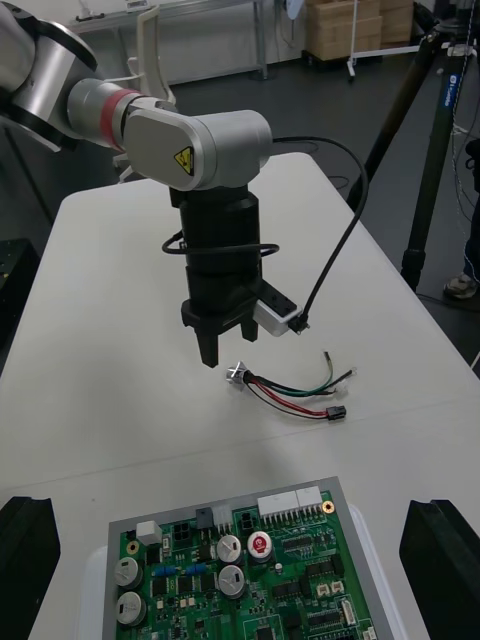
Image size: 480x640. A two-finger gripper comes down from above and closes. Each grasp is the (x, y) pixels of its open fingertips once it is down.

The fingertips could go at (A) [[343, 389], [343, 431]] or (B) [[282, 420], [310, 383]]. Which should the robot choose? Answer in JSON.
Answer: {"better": "B", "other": "off_balance"}

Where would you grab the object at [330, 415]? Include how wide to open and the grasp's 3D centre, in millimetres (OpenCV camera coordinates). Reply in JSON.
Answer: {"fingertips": [[284, 415], [288, 385]], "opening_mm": 49, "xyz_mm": [72, 110, 545]}

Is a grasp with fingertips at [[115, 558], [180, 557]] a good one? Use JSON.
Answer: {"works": false, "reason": "slips"}

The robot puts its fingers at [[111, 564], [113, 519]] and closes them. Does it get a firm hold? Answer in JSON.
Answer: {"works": false, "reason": "misses"}

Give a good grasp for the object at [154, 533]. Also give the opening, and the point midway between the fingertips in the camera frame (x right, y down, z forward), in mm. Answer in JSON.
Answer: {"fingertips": [[151, 558], [152, 513]], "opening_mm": 32, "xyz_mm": [-64, 165, 301]}

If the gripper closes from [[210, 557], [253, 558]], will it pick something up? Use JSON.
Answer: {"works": false, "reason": "blocked"}

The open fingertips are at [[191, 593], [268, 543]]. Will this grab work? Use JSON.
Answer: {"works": false, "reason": "blocked"}

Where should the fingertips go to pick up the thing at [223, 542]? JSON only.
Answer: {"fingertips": [[227, 528], [238, 612]]}

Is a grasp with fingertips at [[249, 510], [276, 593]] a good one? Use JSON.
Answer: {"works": true}

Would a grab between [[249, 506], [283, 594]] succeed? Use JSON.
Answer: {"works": true}

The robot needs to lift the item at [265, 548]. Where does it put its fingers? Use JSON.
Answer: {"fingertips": [[259, 528], [261, 573]]}

